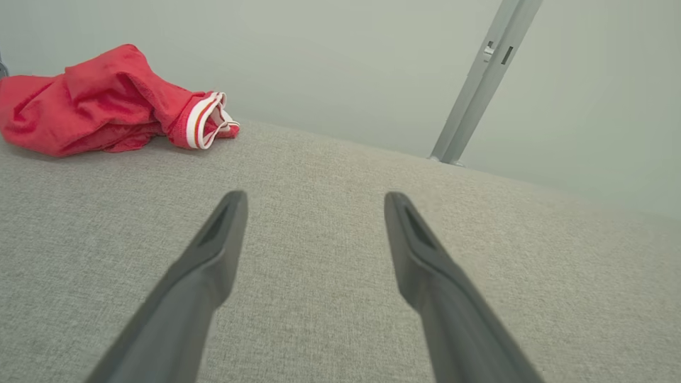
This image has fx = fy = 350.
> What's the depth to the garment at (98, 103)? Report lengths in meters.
about 0.271 meters
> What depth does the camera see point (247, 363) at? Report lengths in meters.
about 0.188 meters
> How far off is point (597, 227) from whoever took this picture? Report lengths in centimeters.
about 44.0 centimeters
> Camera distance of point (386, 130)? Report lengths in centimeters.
about 77.4 centimeters
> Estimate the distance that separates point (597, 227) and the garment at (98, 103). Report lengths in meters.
about 0.550 meters
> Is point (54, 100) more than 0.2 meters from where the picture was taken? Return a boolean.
true
